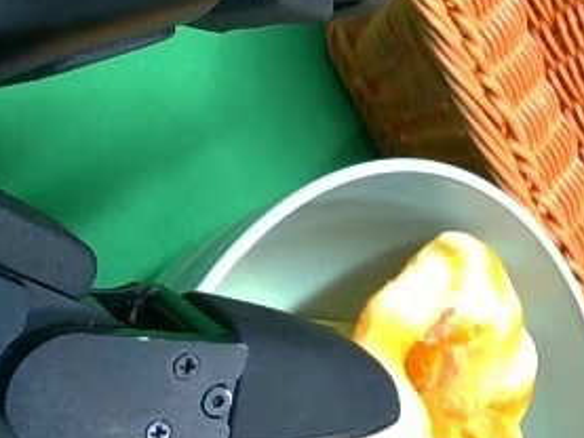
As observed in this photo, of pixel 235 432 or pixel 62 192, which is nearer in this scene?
pixel 235 432

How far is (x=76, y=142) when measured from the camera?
0.894 ft

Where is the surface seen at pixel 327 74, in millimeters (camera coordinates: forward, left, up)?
(344, -14, 60)

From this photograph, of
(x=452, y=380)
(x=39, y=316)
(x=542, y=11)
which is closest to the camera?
(x=39, y=316)

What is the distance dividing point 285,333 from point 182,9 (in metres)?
0.058

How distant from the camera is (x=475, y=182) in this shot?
256 millimetres

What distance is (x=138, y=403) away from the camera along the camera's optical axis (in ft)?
0.383

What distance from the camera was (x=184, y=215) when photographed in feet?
0.974

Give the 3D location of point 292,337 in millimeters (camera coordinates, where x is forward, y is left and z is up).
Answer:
(136, 0, -20)

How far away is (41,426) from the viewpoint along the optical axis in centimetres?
10.9

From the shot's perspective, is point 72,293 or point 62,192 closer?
point 72,293

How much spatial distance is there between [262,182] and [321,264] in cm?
5.0

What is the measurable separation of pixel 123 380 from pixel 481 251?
0.596 feet

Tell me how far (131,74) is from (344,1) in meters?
0.138

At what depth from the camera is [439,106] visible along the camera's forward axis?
0.298 m

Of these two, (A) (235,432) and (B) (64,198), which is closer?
(A) (235,432)

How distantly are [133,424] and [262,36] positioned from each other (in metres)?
0.231

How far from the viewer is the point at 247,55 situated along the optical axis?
1.048 feet

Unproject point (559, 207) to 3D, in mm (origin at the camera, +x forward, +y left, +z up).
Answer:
(417, -132, 6)

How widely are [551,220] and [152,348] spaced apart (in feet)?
0.665

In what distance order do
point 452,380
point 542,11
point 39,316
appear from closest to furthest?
point 39,316
point 452,380
point 542,11

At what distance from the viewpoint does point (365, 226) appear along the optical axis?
0.902ft

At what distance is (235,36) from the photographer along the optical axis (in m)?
0.316
